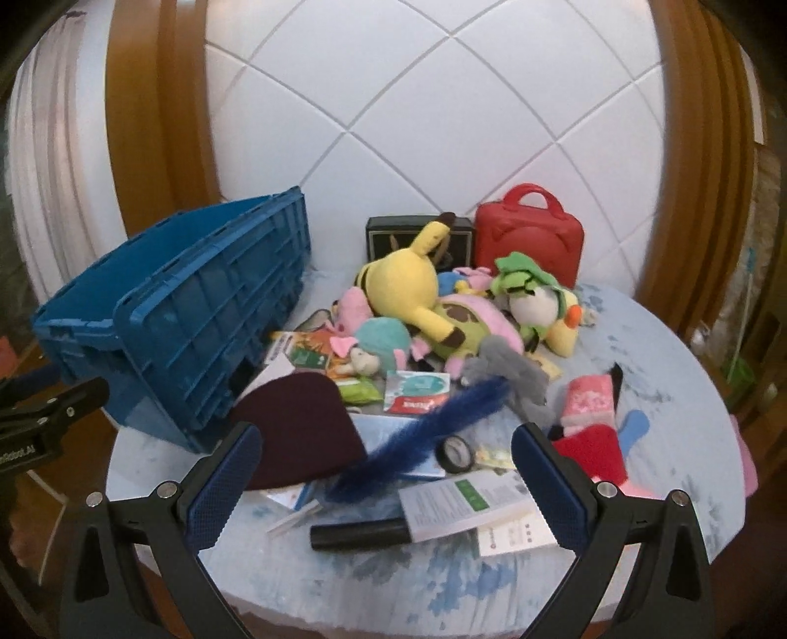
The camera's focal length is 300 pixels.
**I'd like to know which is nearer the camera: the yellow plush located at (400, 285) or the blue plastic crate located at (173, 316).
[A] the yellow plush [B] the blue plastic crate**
B

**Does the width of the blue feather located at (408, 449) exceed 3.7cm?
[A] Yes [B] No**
A

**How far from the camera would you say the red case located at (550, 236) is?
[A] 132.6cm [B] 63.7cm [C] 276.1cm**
B

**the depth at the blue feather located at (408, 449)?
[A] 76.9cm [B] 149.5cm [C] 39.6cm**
C

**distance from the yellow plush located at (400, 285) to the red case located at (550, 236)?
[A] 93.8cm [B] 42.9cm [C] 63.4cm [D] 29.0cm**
B

